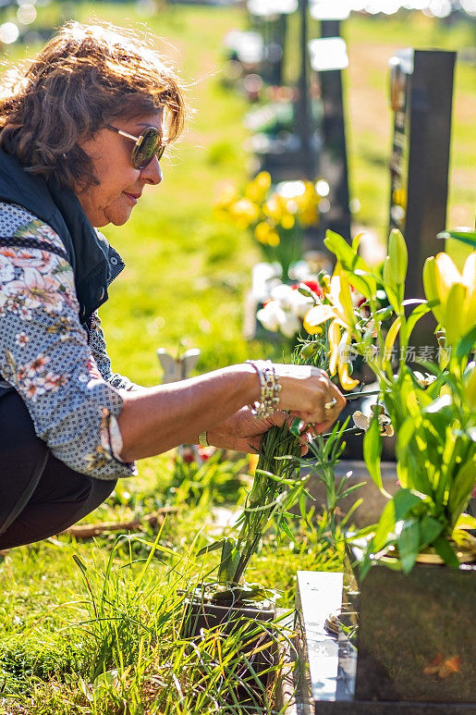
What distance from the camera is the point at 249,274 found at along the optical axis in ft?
21.4

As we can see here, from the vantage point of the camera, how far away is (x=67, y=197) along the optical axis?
208 centimetres

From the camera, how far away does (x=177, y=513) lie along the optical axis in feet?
10.5

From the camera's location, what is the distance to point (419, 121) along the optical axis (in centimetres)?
353

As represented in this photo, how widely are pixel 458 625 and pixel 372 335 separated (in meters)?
0.53

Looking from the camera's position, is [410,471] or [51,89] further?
[51,89]

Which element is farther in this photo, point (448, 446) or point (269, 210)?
point (269, 210)

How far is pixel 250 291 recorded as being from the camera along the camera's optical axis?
18.1ft

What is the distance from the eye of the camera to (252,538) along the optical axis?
2109 millimetres

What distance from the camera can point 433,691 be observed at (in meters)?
1.73

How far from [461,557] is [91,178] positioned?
1.12 m

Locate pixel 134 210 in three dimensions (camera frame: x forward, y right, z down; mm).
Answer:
(8534, -917, -1301)

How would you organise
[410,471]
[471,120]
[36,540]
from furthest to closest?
[471,120], [36,540], [410,471]

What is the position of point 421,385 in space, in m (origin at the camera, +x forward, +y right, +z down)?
(1.82, 0.35, 0.05)

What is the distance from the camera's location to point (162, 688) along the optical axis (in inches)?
77.9

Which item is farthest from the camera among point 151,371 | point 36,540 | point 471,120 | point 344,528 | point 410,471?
point 471,120

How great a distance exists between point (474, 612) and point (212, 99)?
40.9 feet

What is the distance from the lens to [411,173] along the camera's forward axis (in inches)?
141

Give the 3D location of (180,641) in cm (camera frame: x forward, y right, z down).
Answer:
(197, -12, 58)

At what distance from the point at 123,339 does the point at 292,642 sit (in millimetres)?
3352

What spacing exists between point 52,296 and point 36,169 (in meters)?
0.34

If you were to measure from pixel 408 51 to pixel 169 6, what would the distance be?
23.0 m

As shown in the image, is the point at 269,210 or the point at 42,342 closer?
the point at 42,342
